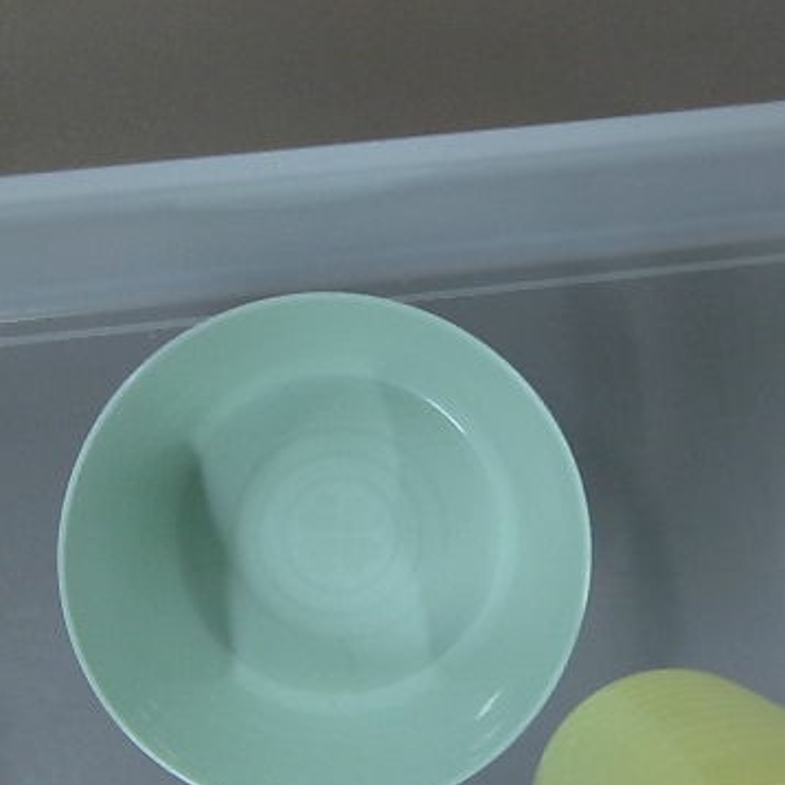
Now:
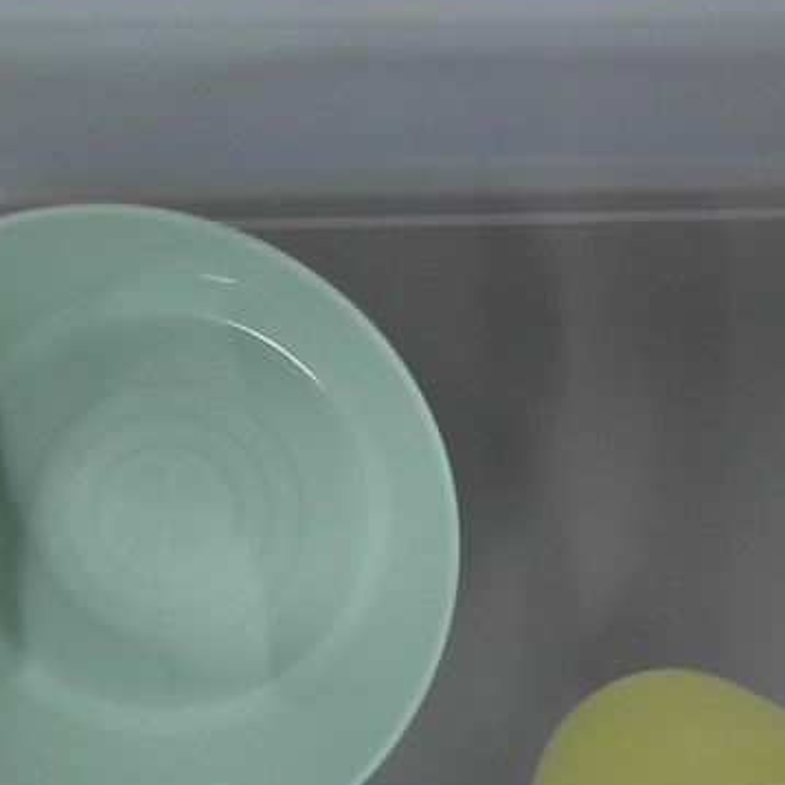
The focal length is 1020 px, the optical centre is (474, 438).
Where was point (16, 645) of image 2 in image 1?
[229, 648]
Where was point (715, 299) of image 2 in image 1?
[758, 327]
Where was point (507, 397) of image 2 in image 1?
[600, 419]
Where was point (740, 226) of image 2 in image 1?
[771, 269]
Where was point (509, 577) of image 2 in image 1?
[615, 564]
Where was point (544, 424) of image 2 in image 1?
[632, 438]
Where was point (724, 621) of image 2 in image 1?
out of view
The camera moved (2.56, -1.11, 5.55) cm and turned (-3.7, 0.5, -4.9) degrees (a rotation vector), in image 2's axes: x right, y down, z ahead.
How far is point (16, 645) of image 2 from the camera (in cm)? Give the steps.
Same point in image 1: (229, 648)
Lens distortion: small
With the camera's turn undone = (229, 648) rotated by (3.7, -0.5, 4.9) degrees = (208, 559)
Shift in x = 208 - 16 = 192 px
Pixels from centre = 208 - 474 = -266 px
Depth = (focal length * move right - pixels from centre * move ahead) / shift = (1020 * 2.56 - (-266) * 5.55) / 192 = (2611.2 - (-1476.3)) / 192 = 4087.5 / 192 = 21.3 cm
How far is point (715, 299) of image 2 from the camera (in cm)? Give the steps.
Same point in image 1: (758, 327)
Lens distortion: small
With the camera's turn undone = (758, 327) rotated by (3.7, -0.5, 4.9) degrees = (762, 285)
Shift in x = 762 - 715 = 47 px
Pixels from centre = 762 - 474 = 288 px
Depth = (focal length * move right - pixels from centre * move ahead) / shift = (1020 * 2.56 - 288 * 5.55) / 47 = (2611.2 - 1598.4) / 47 = 1012.8 / 47 = 21.5 cm
